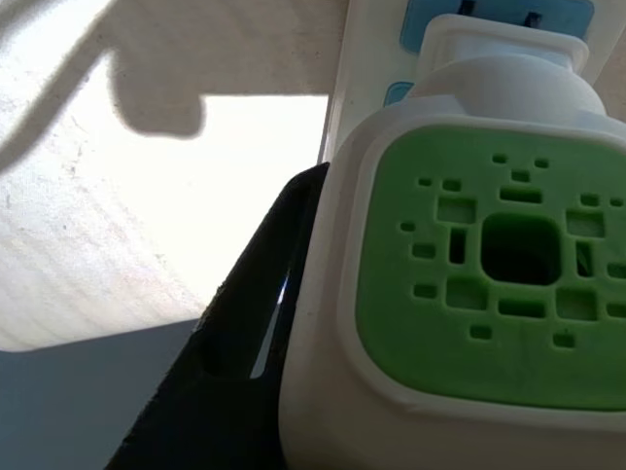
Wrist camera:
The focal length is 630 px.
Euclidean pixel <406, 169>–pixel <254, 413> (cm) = 4
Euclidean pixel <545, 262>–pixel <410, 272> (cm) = 2
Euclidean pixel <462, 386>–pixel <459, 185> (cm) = 3
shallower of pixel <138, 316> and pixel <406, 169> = pixel <406, 169>
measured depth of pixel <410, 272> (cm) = 8
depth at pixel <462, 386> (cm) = 7
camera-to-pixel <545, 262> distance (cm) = 8
